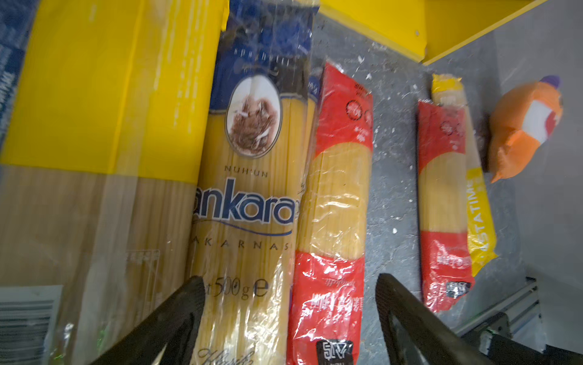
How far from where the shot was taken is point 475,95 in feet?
1.482

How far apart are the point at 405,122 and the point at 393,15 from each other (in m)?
0.153

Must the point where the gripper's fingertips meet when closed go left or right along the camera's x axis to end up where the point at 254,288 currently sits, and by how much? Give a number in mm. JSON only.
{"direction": "left", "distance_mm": 22}

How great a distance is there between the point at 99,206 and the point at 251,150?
3.16 inches

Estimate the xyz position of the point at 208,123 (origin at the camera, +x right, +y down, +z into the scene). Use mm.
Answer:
(-55, -30, 134)

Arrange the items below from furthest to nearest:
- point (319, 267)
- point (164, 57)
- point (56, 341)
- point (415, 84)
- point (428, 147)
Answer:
point (415, 84), point (428, 147), point (319, 267), point (164, 57), point (56, 341)

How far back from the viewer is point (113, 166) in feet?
0.328

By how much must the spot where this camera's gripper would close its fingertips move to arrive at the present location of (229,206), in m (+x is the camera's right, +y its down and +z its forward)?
(-0.037, -0.031, 0.032)

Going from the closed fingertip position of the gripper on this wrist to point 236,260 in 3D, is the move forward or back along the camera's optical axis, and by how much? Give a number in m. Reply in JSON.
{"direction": "forward", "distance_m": 0.029}

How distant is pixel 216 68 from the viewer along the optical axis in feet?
0.464

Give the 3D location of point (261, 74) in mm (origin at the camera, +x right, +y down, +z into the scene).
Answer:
(-21, -64, 143)

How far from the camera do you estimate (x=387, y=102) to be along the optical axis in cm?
30.1

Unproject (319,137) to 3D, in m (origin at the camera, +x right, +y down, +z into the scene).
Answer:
(0.028, -0.033, 0.203)

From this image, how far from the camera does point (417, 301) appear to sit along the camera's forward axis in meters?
0.074

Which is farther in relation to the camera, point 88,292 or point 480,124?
point 480,124

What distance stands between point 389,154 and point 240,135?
23.2 centimetres

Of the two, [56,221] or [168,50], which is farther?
[168,50]

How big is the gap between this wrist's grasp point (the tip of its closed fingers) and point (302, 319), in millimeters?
95

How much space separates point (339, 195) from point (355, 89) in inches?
4.30

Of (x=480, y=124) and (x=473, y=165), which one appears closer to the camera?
(x=473, y=165)

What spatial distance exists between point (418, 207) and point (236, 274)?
29.4cm

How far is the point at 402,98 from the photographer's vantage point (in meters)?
0.319

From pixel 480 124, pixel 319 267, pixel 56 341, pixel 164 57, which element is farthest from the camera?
pixel 480 124

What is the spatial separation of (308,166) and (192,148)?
0.331 ft

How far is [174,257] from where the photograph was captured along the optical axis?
11.1cm

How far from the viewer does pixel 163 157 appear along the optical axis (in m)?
0.111

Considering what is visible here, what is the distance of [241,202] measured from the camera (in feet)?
0.420
